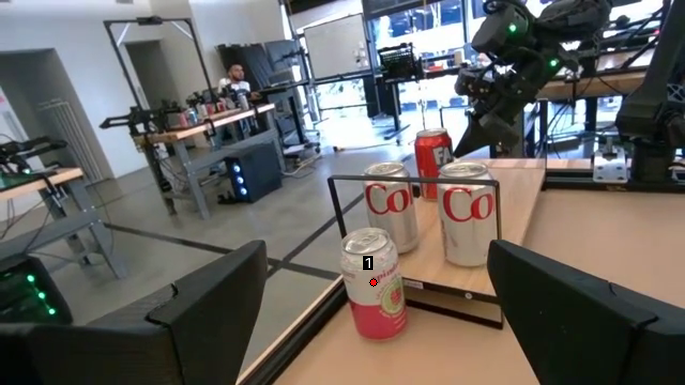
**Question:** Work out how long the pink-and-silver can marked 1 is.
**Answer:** About 5.1 inches.

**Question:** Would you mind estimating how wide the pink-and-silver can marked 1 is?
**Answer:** About 2.5 inches.

